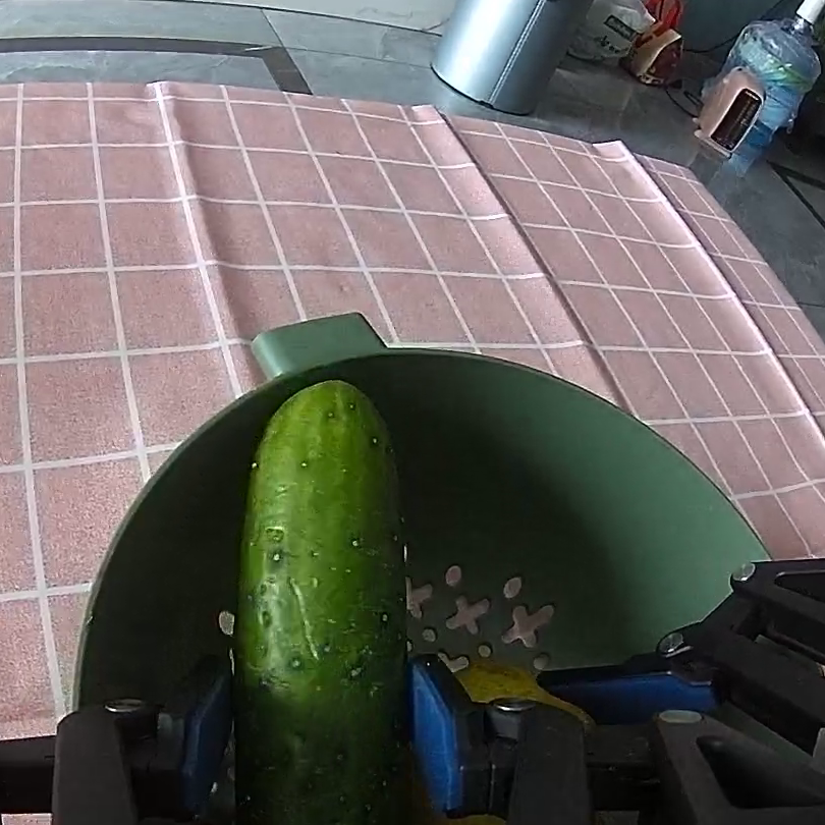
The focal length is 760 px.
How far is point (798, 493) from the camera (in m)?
0.350
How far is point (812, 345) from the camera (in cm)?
45.2
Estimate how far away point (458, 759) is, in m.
0.103
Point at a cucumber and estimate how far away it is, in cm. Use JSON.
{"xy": [321, 706], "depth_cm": 13.2}
